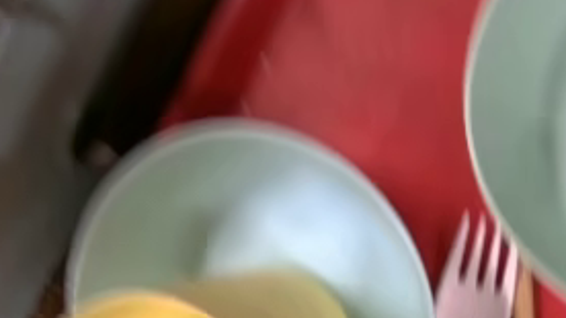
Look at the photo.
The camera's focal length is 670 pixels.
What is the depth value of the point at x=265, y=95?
Roughly 23.9 cm
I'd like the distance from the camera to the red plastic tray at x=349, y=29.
Roughly 22.7 cm
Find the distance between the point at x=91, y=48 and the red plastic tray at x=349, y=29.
Roughly 8.4 cm
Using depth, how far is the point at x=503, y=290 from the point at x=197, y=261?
Roughly 10.9 cm
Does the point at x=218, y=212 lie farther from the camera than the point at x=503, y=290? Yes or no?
Yes
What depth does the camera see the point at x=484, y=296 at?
Roughly 20.6 cm
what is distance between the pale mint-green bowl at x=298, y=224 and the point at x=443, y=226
Roughly 5.0 cm
